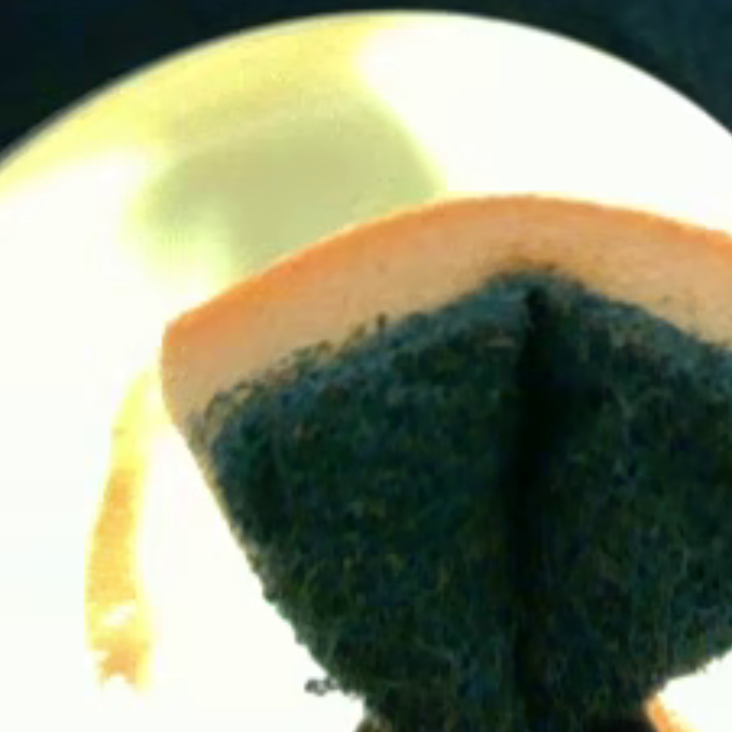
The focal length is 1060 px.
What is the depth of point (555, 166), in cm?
19.4
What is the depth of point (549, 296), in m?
0.07
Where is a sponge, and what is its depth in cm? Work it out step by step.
Location: (532, 406)
Edges: (393, 217), (724, 649)
Span in the image = √((724 − 393)² + (649 − 217)²) = 544 px
Real span ≈ 3.6 cm
Distance from the camera = focal length × real span / span in the image = 1060 × 3.6 / 544 = 7.0 cm
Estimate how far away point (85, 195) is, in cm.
16.0
